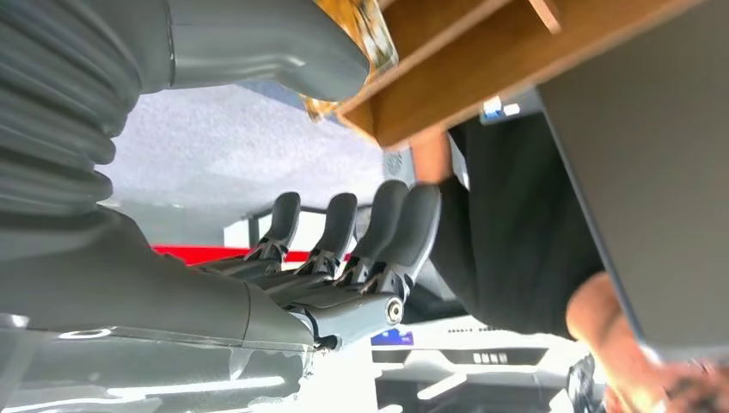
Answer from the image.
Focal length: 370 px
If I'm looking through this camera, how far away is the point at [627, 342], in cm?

Around 48.4 cm.

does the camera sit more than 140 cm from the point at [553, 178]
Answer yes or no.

No.

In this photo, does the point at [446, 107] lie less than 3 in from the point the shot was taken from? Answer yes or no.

No.

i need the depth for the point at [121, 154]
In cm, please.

Close to 211.1 cm.

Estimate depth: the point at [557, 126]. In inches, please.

About 5.3 in.

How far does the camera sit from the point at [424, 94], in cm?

Depth: 16.8 cm.

